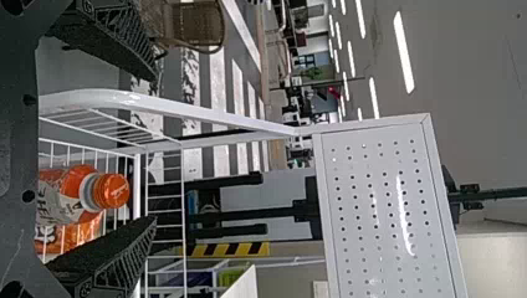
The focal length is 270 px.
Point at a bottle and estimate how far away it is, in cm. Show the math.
Position in the image: (80, 191)
Edges: (79, 166), (84, 221)
Span in the image = sqrt((84 - 79)**2 + (221 - 166)**2) = 55 px
Actual span ~ 6.0 cm
Distance = focal length * actual span / span in the image = 270 * 6.0 / 55 = 29.5 cm
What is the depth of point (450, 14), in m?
2.778
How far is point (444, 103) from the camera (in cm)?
302.5
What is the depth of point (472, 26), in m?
2.439
